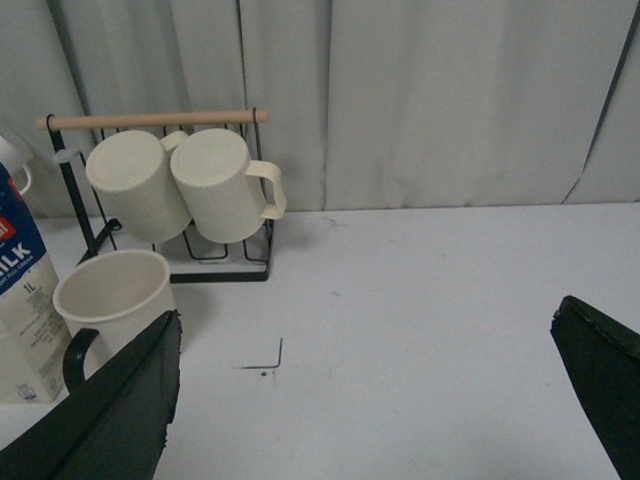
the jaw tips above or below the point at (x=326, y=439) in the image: above
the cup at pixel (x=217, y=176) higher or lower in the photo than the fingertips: higher
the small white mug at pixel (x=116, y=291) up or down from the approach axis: down
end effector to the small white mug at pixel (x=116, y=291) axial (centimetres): 26.4
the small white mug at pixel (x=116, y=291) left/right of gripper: left
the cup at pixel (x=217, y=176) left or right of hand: left
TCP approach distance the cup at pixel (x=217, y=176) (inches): 12.0
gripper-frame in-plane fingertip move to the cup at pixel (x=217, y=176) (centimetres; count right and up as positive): [-9.6, -11.5]
